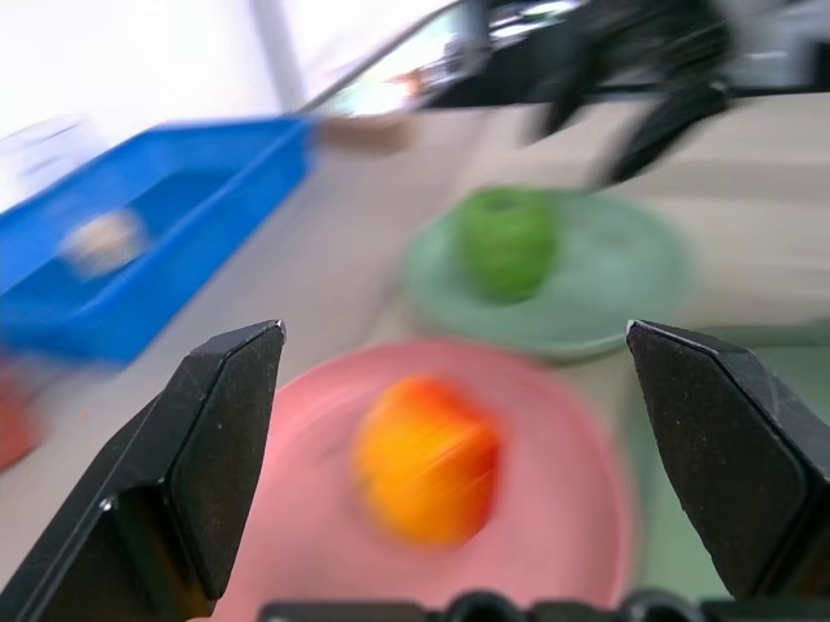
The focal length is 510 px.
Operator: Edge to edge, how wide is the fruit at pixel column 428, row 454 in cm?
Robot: 6.3
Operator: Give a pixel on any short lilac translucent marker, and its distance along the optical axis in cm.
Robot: No short lilac translucent marker in view.
